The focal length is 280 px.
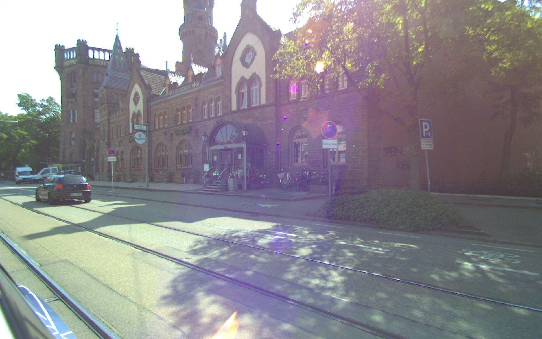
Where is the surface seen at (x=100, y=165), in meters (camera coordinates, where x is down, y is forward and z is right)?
(-0.44, 37.85, -22.30)

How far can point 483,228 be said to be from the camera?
22.2ft

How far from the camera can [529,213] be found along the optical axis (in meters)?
9.05

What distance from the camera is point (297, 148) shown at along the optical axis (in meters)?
20.1

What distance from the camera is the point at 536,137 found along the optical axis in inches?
827

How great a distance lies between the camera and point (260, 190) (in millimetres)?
17172

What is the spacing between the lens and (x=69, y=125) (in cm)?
4944

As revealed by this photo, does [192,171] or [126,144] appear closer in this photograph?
[192,171]

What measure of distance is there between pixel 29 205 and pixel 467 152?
2493 cm

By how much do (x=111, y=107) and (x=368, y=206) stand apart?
37.3 metres

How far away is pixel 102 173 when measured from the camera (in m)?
37.6

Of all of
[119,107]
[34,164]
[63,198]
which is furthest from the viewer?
[34,164]

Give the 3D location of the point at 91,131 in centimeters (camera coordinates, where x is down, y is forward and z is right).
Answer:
(-629, 4891, -3049)

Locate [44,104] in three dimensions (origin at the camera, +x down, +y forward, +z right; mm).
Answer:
(-16099, 72652, -57296)

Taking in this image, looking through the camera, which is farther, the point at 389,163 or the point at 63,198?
the point at 389,163

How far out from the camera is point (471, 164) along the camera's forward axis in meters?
17.9

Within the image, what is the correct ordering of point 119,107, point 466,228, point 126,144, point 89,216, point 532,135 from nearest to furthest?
1. point 466,228
2. point 89,216
3. point 532,135
4. point 126,144
5. point 119,107

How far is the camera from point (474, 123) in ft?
59.3

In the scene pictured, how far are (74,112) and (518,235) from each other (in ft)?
196

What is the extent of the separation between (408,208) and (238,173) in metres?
14.0

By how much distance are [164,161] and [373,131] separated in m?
20.5

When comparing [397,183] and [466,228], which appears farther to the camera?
[397,183]

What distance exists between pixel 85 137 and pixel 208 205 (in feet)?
139
